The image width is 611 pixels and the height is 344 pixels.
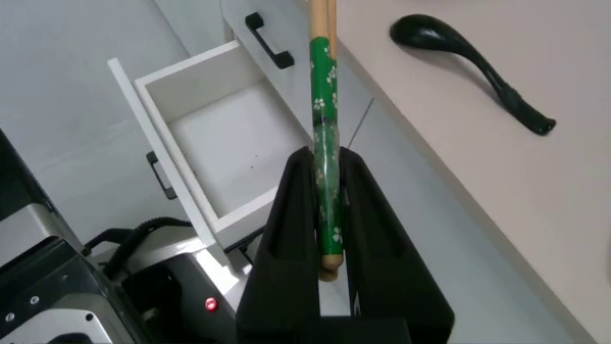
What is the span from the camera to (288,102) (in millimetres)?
515

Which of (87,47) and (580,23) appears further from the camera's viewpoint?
(87,47)

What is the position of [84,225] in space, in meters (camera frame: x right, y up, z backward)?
(-0.687, -0.165, -1.028)

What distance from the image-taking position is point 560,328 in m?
0.235

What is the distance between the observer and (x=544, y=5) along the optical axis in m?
0.340

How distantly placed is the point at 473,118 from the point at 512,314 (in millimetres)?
160

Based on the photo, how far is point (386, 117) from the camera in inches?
11.73

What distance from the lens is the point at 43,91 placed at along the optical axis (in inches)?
45.65

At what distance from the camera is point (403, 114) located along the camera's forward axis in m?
0.269

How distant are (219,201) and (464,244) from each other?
1.540 feet

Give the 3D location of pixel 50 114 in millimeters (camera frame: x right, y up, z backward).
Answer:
(-879, 197, -1134)

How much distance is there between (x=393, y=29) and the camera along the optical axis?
29.4 centimetres

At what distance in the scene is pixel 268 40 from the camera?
465 mm

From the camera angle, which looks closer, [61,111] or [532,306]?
[532,306]

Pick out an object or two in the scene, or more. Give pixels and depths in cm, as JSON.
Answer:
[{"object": "chopsticks", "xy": [323, 116], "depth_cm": 11.2}]

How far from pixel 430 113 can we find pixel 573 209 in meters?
0.127

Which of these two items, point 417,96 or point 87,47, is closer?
point 417,96

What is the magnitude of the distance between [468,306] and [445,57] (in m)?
0.235
